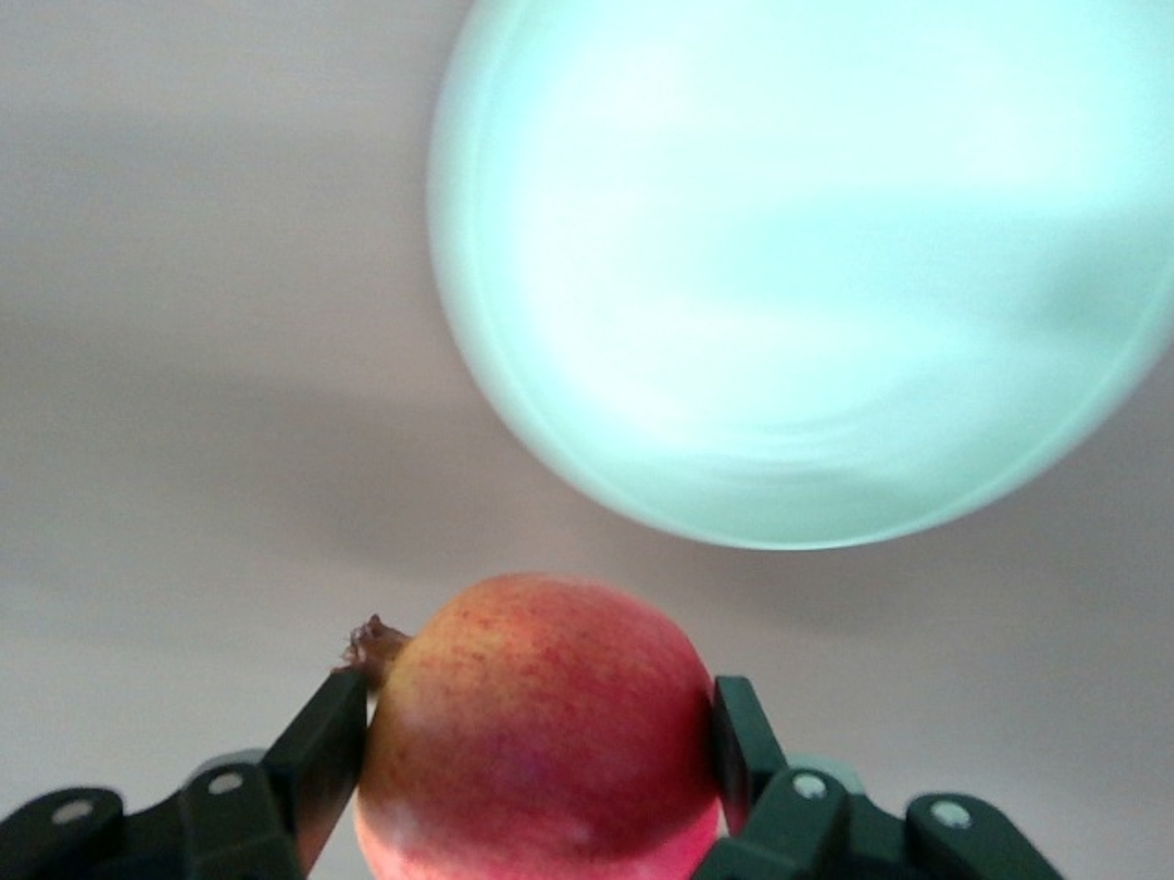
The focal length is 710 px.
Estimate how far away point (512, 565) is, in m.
0.31
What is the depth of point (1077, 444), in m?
0.26
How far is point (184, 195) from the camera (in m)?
0.26
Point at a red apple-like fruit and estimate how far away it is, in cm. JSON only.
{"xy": [540, 732], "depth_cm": 12.5}
